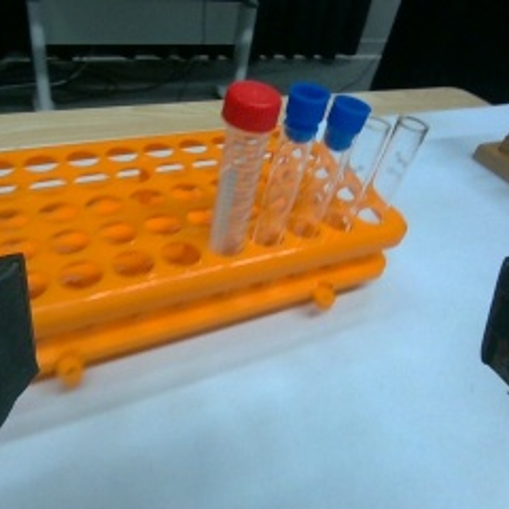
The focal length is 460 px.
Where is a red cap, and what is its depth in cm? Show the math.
Location: (253, 100)
Opposite edges: (226, 100), (278, 112)
Size in pixels = √((278 − 226)² + (112 − 100)²) = 53 px
Physical size ≈ 1.9 cm
Distance = focal length × physical size / size in pixels = 460 × 1.9 / 53 = 16.5 cm
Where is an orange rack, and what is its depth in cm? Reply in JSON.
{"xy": [100, 206], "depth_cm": 23.1}
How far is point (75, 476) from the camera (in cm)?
17.8
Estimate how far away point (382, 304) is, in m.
0.27
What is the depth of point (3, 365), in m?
0.08
